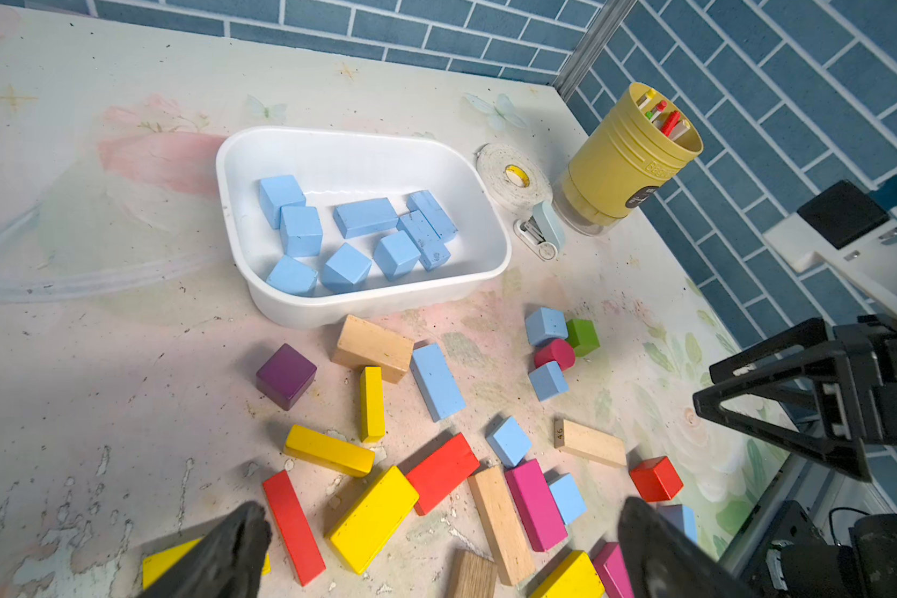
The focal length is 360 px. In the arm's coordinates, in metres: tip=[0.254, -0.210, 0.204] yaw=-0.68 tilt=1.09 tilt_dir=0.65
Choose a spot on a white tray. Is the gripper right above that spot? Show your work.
White tray: at (347, 167)
Where the gripper would land: (328, 530)
Gap right in the picture ≈ -0.034 m, after correcting for the viewing angle (in raw pixels, the point is right of the landing spot)
Gap up in the picture ≈ 0.288 m
Picture right, in the arm's axes = (cos(yaw), sin(yaw)) = (cos(-0.68), sin(-0.68)) = (0.778, -0.629)
Picture up, in the arm's axes = (-sin(yaw), cos(yaw)) = (0.629, 0.778)
Move = gap right × picture right + gap up × picture up = -0.034 × (0.778, -0.629) + 0.288 × (0.629, 0.778) = (0.155, 0.245) m
Target = tip + move = (0.254, -0.210) + (0.155, 0.245) = (0.409, 0.035) m
Length of the move = √(0.155² + 0.245²) = 0.290 m
Lined up (within 0.02 m)? 0.290 ≥ 0.02, so no
